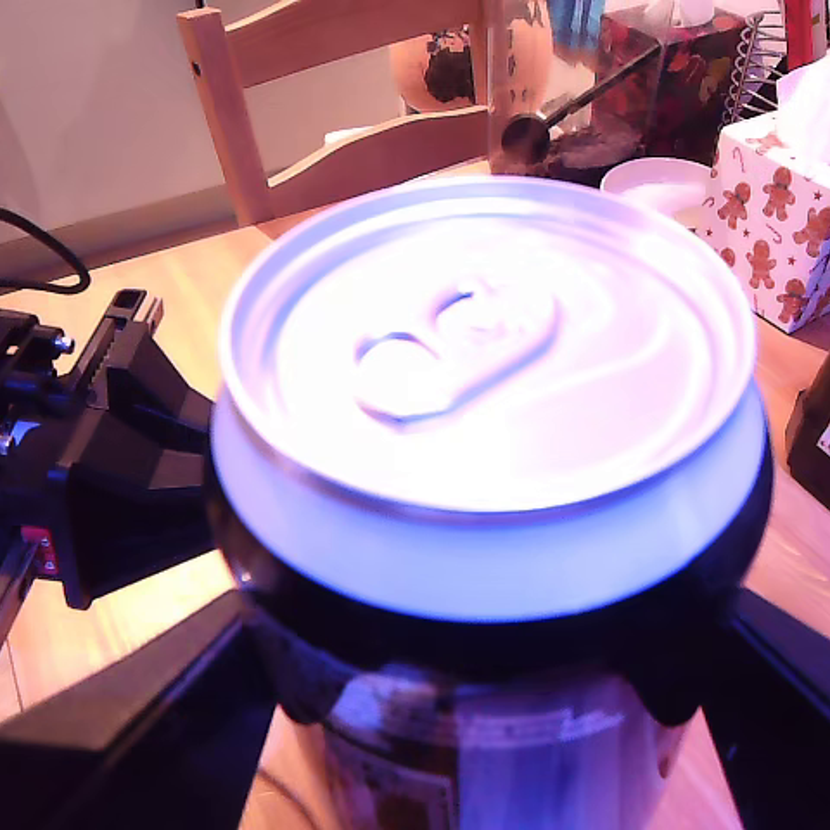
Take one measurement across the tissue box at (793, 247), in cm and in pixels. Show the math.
True span ≈ 12.3 cm
Edges: (773, 323), (817, 164)
Apparent span = √((817 - 773)² + (323 - 164)²) = 165 px
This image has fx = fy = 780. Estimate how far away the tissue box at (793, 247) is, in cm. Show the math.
Depth = focal length × true span / apparent span = 780 × 12.3 / 165 = 58.1 cm
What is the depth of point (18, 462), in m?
0.205
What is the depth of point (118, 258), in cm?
201.5
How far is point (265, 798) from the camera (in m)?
0.373
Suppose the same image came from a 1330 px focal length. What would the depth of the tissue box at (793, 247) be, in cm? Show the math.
Depth = focal length × true span / apparent span = 1330 × 12.3 / 165 = 99.1 cm
